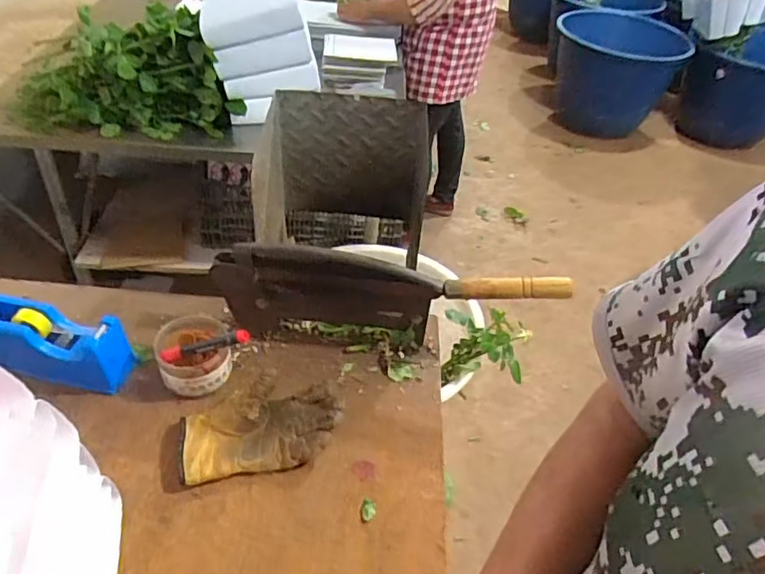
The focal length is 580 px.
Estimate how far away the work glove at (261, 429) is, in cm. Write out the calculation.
Edges: (181, 437), (342, 410)
Actual size ≈ 21.6 cm
Size in pixels = sqrt((342 - 181)^2 + (437 - 410)^2) = 163 px
Distance from the camera = focal length * actual size / size in pixels = 580 * 21.6 / 163 = 76.9 cm
